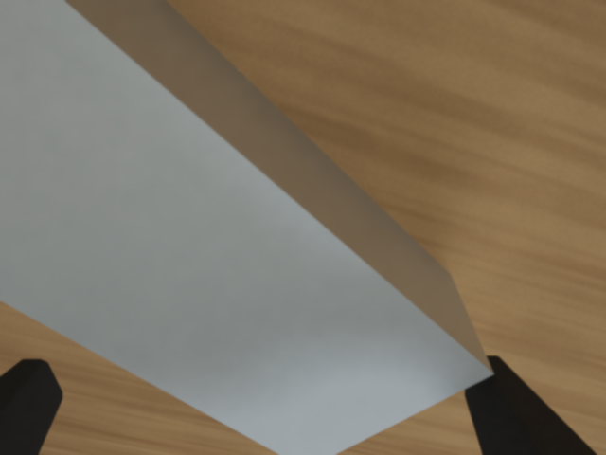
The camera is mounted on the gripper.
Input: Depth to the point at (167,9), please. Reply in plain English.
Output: From where the picture was taken, the point at (167,9) is about 0.073m away.
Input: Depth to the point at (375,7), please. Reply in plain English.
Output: The point at (375,7) is at a depth of 0.076m.
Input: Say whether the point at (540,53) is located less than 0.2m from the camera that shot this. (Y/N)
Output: Y
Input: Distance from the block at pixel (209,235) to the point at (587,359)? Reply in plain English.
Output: The point at (587,359) and the block at pixel (209,235) sit about 0.123m from each other.
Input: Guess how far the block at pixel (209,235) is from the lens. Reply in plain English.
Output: The distance between the lens and the block at pixel (209,235) is 0.066m.
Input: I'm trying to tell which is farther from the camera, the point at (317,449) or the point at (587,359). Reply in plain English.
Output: Looking at the point at (317,449) and the point at (587,359), the one further back is the point at (587,359).
